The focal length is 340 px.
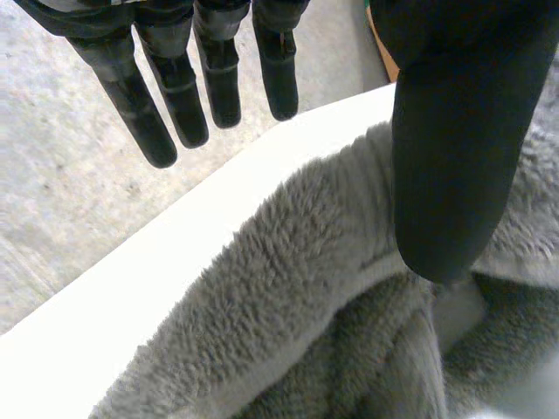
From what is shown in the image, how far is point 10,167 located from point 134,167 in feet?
0.616

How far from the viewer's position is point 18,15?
540 mm

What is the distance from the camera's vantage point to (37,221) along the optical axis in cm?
54.8

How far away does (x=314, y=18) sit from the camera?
3.317ft

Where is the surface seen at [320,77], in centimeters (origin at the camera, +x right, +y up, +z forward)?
(11.9, 40.3, 101.8)

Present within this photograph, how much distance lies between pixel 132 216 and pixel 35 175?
0.544 ft

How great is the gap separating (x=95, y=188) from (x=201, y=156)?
0.226 metres

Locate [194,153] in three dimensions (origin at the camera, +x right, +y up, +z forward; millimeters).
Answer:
(-185, 128, 738)

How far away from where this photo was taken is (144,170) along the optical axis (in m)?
0.666

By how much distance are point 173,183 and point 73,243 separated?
0.213 meters

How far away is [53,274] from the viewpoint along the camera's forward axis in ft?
1.840

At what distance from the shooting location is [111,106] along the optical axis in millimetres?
628

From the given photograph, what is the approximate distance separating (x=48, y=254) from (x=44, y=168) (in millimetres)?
142

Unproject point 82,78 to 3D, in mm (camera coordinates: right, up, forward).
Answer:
(-348, 236, 597)

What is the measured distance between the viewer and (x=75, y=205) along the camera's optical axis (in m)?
0.585

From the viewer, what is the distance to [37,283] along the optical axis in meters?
0.546

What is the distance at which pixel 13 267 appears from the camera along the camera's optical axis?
52.6 centimetres

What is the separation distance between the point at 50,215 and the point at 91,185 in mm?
81
